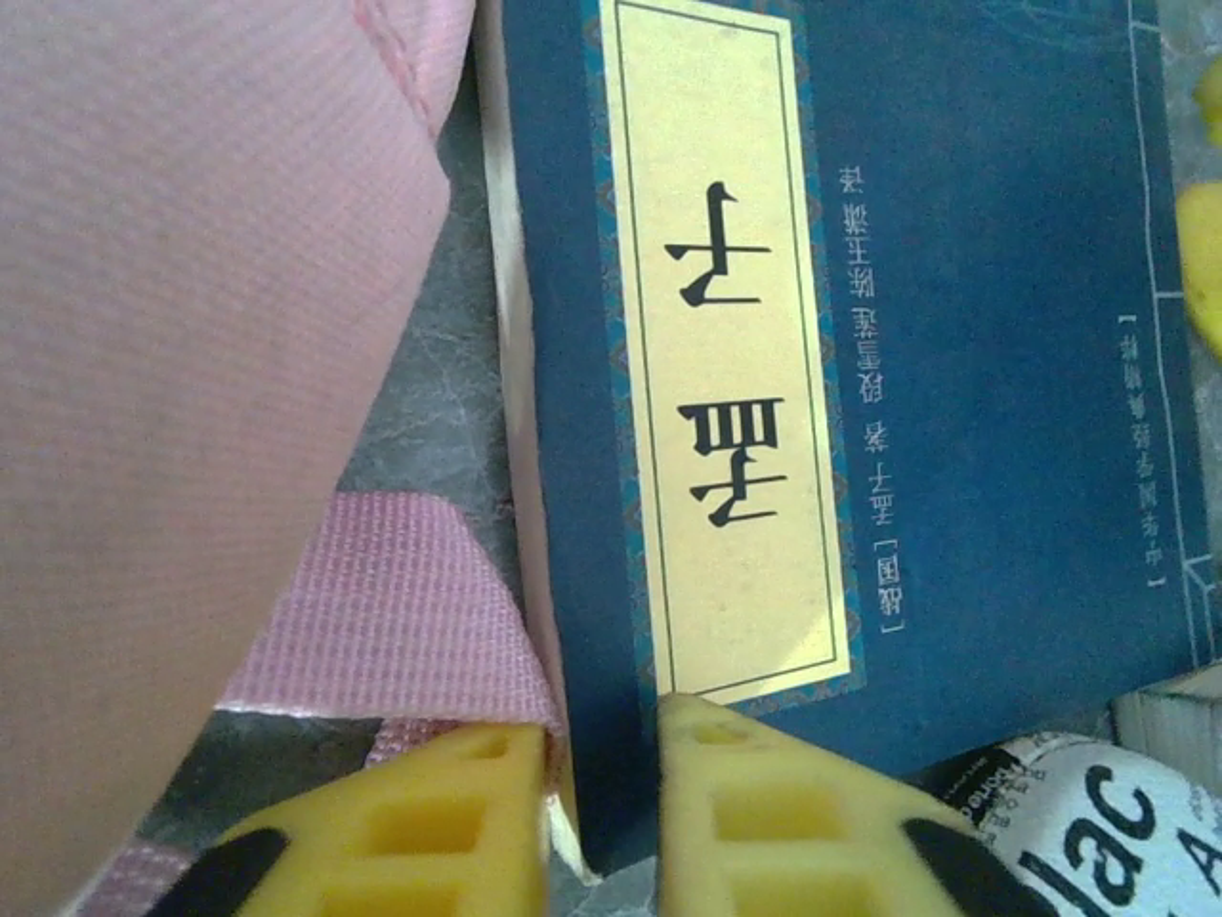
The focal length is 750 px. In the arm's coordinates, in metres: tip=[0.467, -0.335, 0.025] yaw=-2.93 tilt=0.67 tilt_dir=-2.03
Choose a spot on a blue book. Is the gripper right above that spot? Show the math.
Blue book: pixel (993, 383)
Where the gripper would land: (611, 738)
Gap right in the image ≈ 0.067 m
Gap up in the image ≈ 0.048 m
Image right, in the arm's axes = (cos(yaw), sin(yaw)) = (cos(-2.93), sin(-2.93)) = (-0.978, -0.210)
Image up, in the arm's axes = (-sin(yaw), cos(yaw)) = (0.210, -0.978)
Move = gap right × image right + gap up × image up = 0.067 × (-0.978, -0.210) + 0.048 × (0.210, -0.978) = (-0.055, -0.061) m
Target = tip + move = (0.467, -0.335) + (-0.055, -0.061) = (0.412, -0.396) m
Distance to move = √((-0.055)² + (-0.061)²) = 0.082 m
Lined up (within 0.02 m)? 0.082 ≥ 0.02, so no
